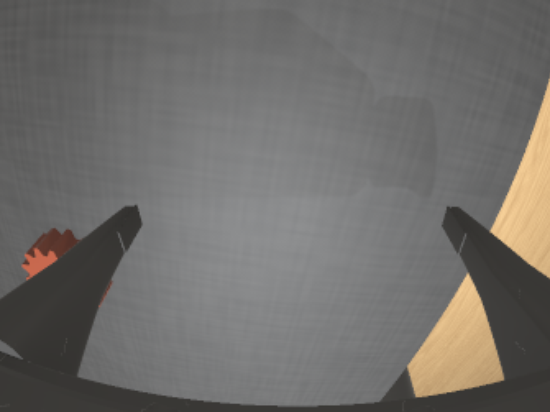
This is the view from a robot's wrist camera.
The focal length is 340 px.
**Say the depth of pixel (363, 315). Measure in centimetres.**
About 14.4 centimetres

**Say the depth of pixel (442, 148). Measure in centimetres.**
About 10.2 centimetres

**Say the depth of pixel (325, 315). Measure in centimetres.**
About 14.4 centimetres

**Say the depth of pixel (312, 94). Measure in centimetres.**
About 9.5 centimetres

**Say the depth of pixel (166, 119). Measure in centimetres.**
About 10.0 centimetres

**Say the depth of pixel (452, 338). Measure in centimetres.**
About 142.0 centimetres

